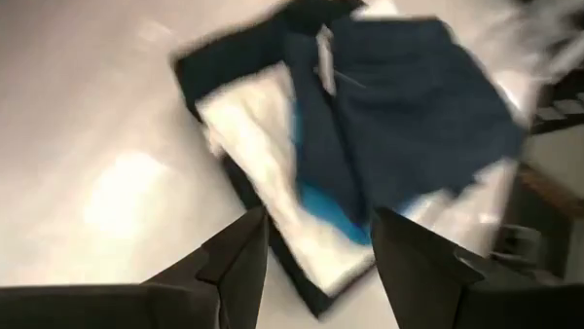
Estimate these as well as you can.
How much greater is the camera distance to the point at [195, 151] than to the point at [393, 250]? About 24.5 centimeters.
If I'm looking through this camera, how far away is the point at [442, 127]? About 27.0 centimeters.
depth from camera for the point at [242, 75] About 28.9 centimeters.
